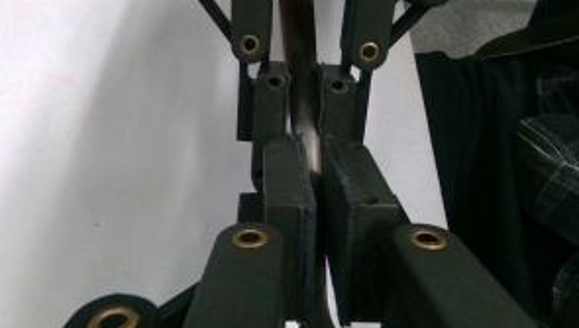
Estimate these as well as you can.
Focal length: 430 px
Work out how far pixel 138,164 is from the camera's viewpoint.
16.7 centimetres

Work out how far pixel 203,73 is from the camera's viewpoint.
19.2 centimetres

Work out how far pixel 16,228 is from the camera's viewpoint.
15.0 centimetres

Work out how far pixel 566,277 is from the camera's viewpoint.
22.6 centimetres

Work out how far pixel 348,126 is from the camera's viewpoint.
10.1 centimetres

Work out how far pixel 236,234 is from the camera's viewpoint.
7.0 centimetres

